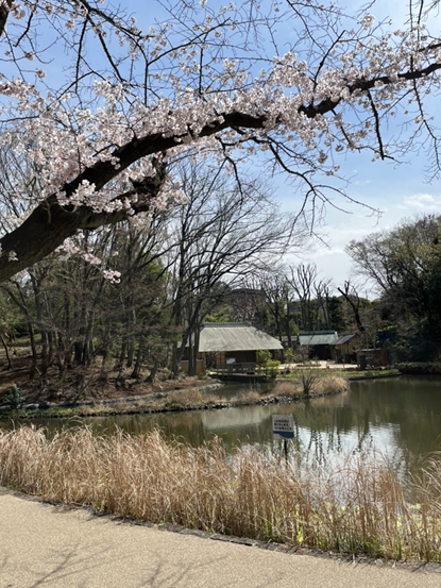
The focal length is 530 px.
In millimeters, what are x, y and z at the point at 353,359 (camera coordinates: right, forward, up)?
(10341, 41534, -5125)

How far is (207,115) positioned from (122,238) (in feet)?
62.8

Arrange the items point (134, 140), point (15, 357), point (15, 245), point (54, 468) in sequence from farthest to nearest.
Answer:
point (15, 357) > point (54, 468) > point (134, 140) > point (15, 245)

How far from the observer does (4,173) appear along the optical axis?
18837mm

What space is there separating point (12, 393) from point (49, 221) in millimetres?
17036

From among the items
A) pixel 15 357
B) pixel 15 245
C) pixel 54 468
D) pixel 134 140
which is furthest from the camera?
pixel 15 357

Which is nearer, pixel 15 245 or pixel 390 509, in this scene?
pixel 15 245

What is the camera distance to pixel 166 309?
2540 cm

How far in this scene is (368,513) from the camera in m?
3.98

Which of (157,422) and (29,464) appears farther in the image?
(157,422)

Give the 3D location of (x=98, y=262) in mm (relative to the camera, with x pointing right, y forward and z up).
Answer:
(-1103, 4767, 288)

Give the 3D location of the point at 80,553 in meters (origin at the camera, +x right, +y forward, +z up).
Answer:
(-0.99, 3.75, -1.82)

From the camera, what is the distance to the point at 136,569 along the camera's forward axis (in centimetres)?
340

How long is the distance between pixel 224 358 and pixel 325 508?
3306cm

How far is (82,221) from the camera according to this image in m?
2.77

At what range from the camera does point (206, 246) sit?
2579 centimetres

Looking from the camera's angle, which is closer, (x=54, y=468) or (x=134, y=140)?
(x=134, y=140)

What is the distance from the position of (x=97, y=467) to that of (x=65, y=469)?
0.40m

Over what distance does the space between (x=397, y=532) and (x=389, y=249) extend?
34234mm

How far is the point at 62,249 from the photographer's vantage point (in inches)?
181

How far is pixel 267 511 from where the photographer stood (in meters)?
4.34

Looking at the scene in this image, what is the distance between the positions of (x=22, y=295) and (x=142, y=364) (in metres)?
9.51

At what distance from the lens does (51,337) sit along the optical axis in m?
22.9
